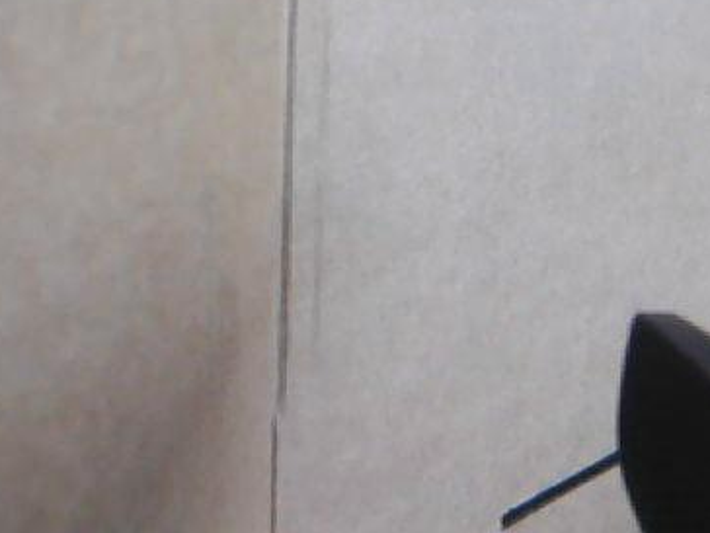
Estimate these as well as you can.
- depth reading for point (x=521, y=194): 18.9 cm.
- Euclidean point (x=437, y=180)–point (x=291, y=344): 3.9 cm.
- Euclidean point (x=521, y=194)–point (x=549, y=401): 5.5 cm.
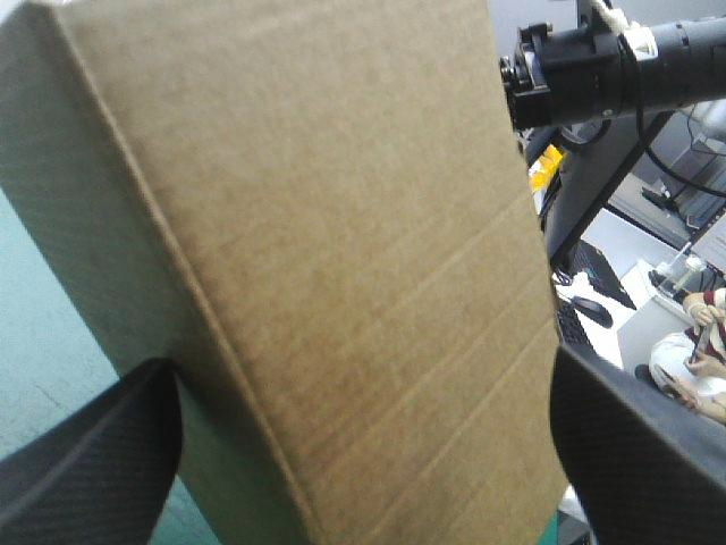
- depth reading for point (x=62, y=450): 8.2 cm.
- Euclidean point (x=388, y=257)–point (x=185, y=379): 5.1 cm.
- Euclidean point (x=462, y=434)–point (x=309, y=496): 5.2 cm.
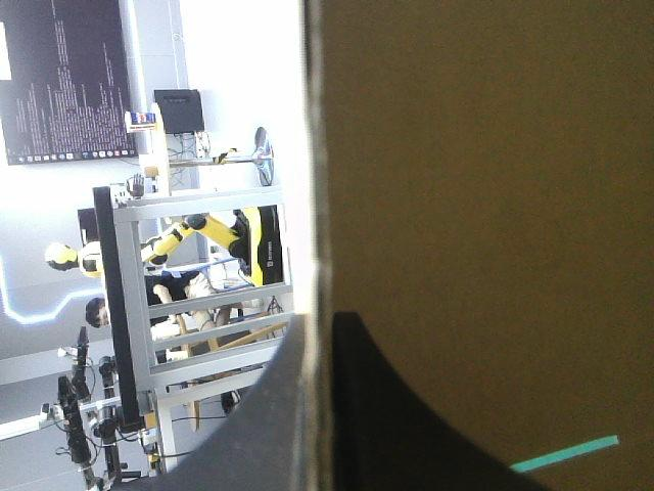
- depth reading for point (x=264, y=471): 6.2 cm.
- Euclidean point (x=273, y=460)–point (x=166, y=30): 492.8 cm.
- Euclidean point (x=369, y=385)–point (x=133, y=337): 214.6 cm.
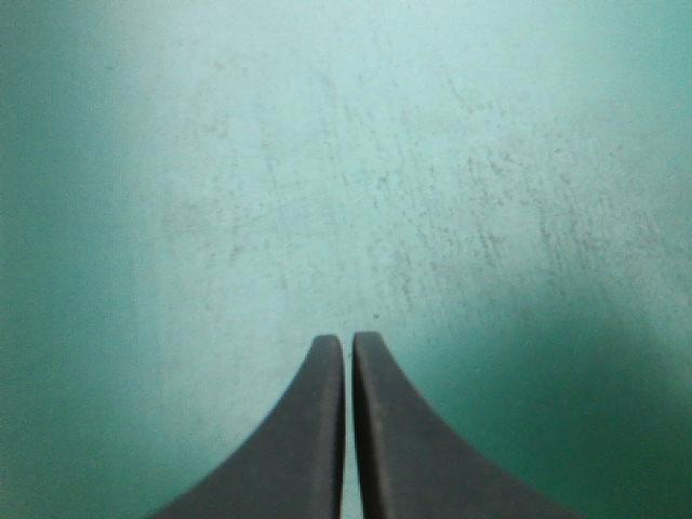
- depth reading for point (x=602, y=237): 39.6 cm.
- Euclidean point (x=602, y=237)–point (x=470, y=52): 18.0 cm.
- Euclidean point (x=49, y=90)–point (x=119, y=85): 4.0 cm.
